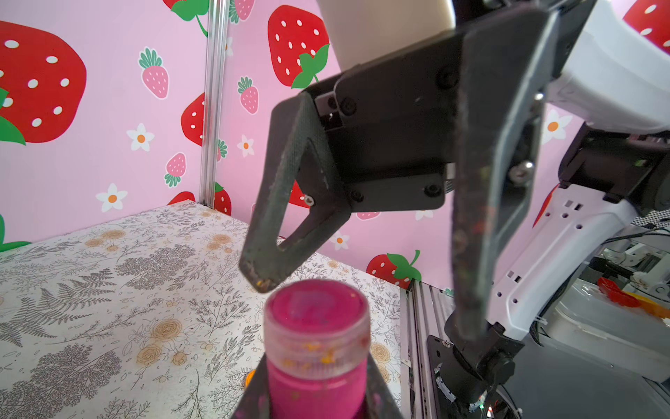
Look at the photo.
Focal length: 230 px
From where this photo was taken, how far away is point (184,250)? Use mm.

559 mm

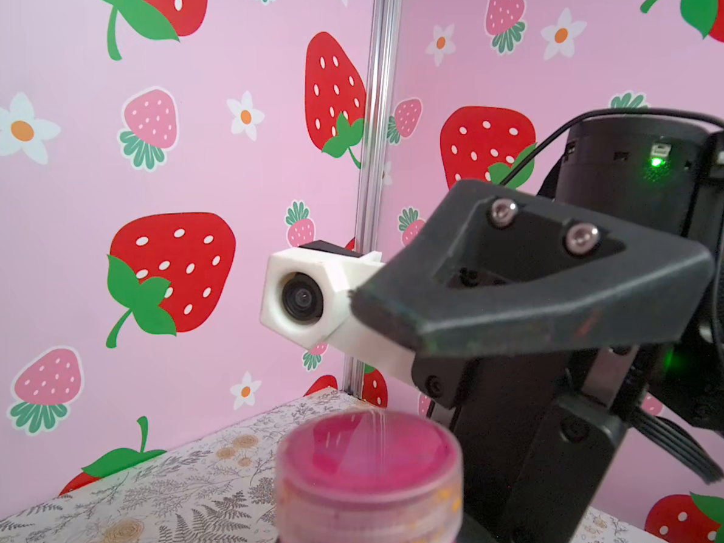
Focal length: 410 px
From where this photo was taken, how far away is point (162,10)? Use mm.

549 mm

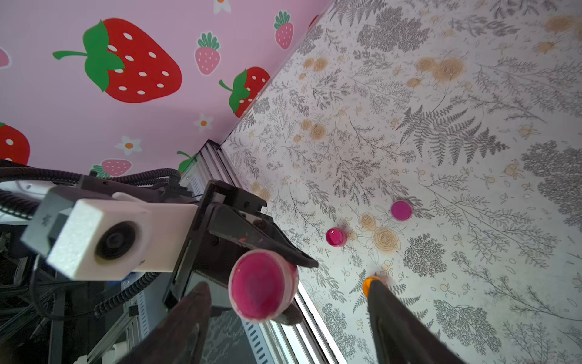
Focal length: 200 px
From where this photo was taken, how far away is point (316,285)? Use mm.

399 mm

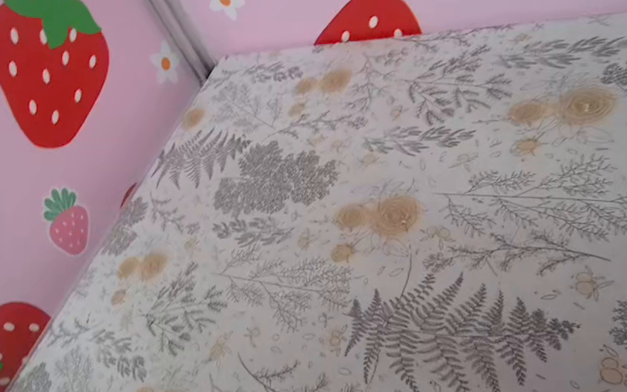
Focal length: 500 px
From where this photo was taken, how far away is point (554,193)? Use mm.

444 mm

